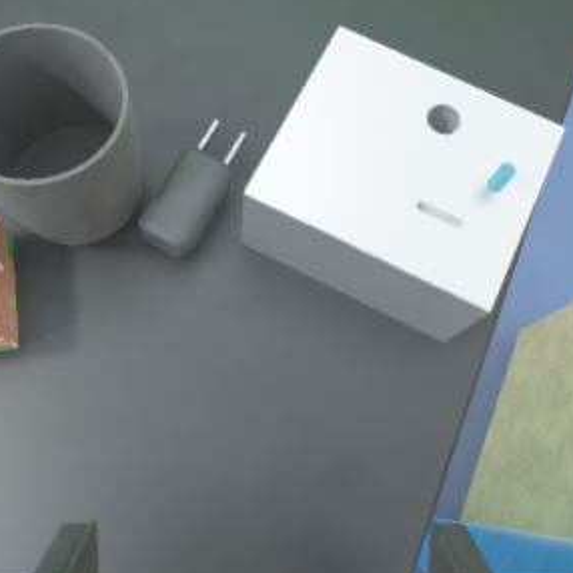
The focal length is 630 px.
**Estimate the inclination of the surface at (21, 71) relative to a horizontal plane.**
89°

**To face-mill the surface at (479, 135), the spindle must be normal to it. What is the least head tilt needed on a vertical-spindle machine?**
0°

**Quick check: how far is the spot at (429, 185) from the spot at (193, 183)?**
9.0cm

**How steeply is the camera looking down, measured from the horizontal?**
72°

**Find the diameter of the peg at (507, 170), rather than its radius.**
0.6cm

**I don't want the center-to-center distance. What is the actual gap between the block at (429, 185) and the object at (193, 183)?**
1.4cm

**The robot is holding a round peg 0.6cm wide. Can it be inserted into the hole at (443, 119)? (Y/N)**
Y

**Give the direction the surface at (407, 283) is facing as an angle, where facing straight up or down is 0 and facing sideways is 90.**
89°

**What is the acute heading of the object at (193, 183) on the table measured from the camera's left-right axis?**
63°

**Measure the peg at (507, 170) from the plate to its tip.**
1.1cm

